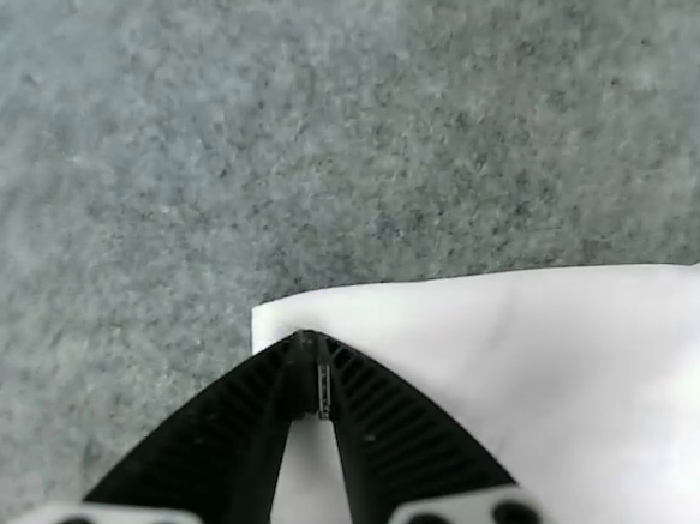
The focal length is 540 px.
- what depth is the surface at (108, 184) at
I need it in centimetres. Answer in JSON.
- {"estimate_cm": 11.6}
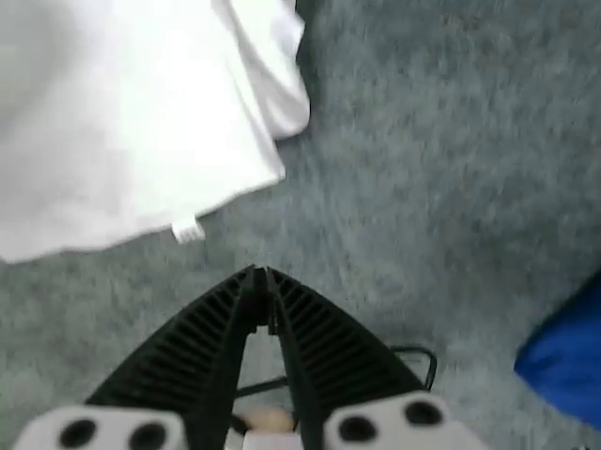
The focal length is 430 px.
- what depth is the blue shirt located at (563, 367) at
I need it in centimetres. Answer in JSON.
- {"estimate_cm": 21.2}
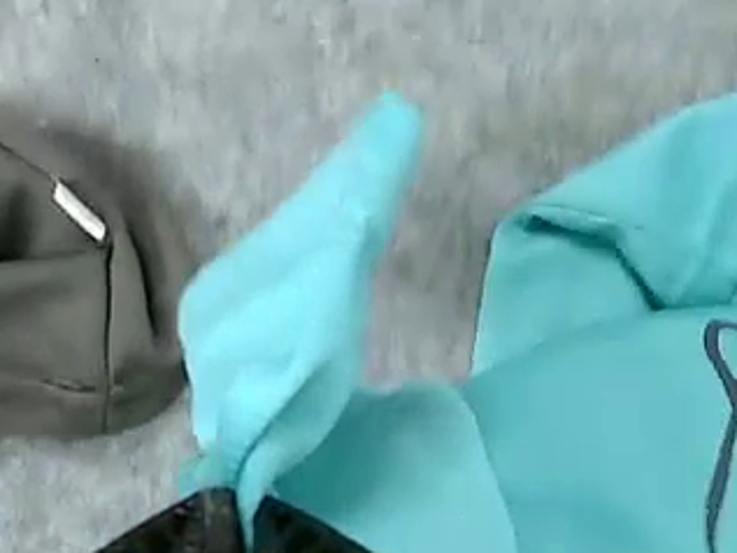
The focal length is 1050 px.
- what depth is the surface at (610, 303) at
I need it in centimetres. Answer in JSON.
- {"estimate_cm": 24.2}
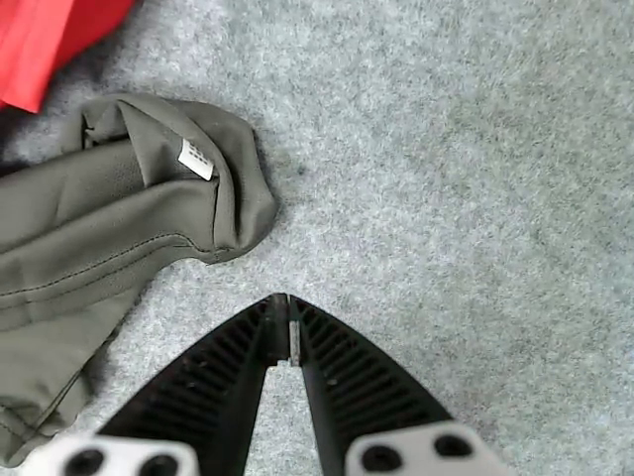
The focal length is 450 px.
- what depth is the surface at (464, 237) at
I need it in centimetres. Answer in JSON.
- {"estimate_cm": 21.6}
